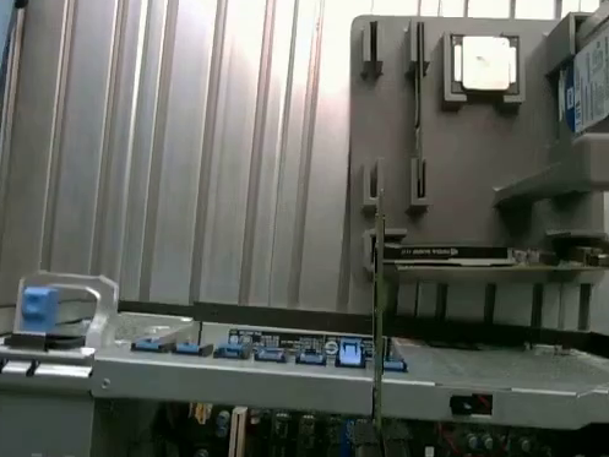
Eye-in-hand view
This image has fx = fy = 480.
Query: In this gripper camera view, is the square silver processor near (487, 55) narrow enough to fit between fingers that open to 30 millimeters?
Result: no
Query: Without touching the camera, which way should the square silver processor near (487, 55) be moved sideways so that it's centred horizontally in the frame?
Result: left
